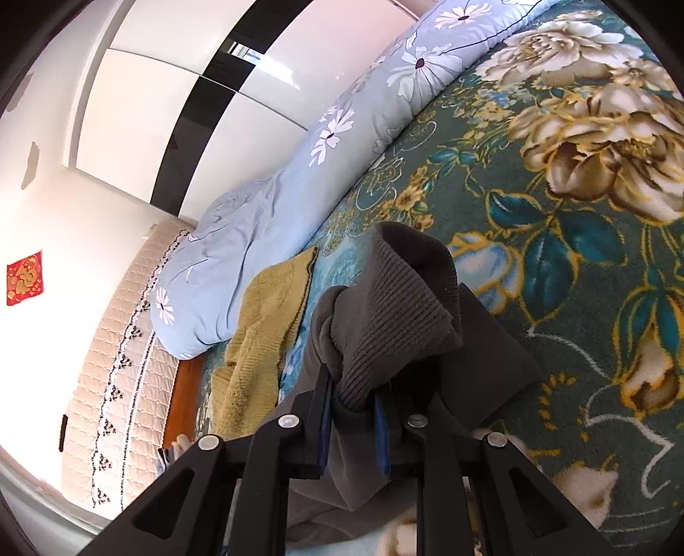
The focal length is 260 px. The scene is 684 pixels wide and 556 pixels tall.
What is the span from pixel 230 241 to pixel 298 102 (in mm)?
973

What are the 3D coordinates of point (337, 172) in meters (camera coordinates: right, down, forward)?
(-0.017, -0.230, 0.427)

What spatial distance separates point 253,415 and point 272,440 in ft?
1.171

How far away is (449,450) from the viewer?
61 millimetres

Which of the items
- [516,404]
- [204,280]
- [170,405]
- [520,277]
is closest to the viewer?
[516,404]

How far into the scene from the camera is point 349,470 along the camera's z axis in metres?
0.111

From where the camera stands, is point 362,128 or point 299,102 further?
point 299,102

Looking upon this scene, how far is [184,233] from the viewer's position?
54.18 inches

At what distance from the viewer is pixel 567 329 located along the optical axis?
10.6cm

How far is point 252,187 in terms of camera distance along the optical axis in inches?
41.70

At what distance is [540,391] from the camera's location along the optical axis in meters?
0.107

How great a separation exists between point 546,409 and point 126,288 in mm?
1516

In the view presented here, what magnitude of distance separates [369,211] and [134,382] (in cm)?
112.4

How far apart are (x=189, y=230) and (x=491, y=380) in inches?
68.93

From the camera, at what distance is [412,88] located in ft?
0.985

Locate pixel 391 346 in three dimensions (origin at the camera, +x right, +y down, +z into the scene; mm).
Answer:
(15, 15, 87)

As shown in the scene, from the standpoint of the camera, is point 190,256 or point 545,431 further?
point 190,256

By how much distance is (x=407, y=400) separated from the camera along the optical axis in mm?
86

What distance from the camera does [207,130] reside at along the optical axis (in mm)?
1147

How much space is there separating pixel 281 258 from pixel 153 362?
87.2 centimetres

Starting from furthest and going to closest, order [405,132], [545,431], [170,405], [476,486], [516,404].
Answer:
[170,405], [405,132], [516,404], [545,431], [476,486]

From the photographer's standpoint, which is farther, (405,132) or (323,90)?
(323,90)

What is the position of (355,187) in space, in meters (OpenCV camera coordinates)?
(0.015, -0.196, 0.422)
